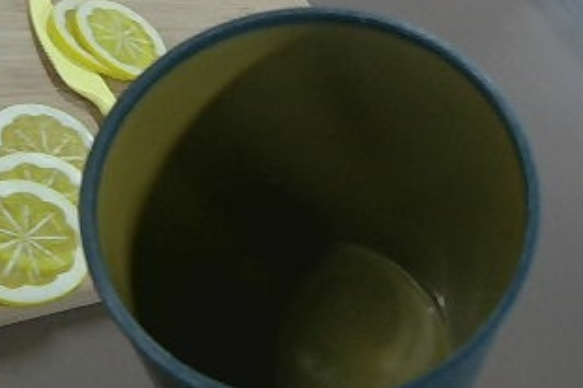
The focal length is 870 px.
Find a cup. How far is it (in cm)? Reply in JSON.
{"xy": [311, 183], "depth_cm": 20.6}
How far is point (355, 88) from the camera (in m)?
0.186
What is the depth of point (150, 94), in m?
0.166
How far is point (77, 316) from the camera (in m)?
0.382
